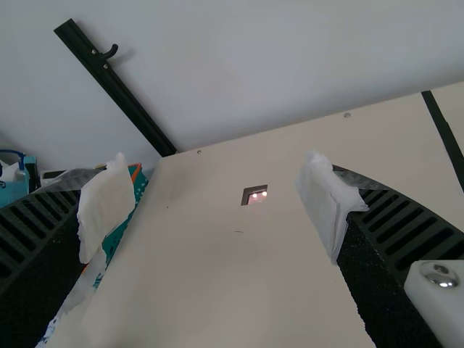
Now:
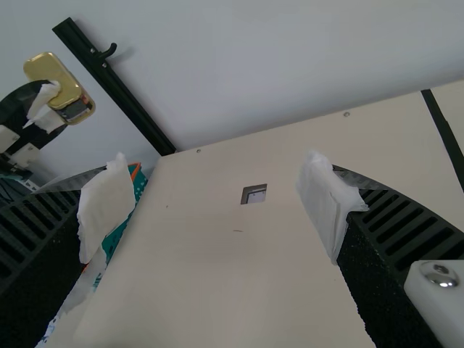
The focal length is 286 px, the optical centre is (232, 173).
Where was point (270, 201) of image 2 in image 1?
[271, 202]
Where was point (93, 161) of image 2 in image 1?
[93, 161]
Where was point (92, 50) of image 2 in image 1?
[93, 51]
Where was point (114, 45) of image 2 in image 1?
[115, 46]
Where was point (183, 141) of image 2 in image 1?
[183, 142]
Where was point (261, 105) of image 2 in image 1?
[261, 106]
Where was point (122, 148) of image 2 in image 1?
[122, 149]
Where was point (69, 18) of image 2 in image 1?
[70, 19]
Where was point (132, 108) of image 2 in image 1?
[133, 109]
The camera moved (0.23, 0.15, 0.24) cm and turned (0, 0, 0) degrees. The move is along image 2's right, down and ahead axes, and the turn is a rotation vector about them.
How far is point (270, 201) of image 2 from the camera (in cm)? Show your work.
Same point in image 1: (271, 202)
Lens distortion: small
Corrected for the turn = (271, 202) rotated by (0, 0, 0) degrees = (271, 202)
Parallax in x = 271 - 270 = 1 px, too small to triangulate
Depth by eye ≈ 62.5 cm
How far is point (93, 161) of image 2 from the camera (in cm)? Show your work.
Same point in image 1: (93, 161)
Lens distortion: small
Corrected for the turn = (93, 161) rotated by (0, 0, 0) degrees = (93, 161)
Parallax in x = 93 - 93 = 0 px, too small to triangulate
Depth by eye ≈ 115.5 cm
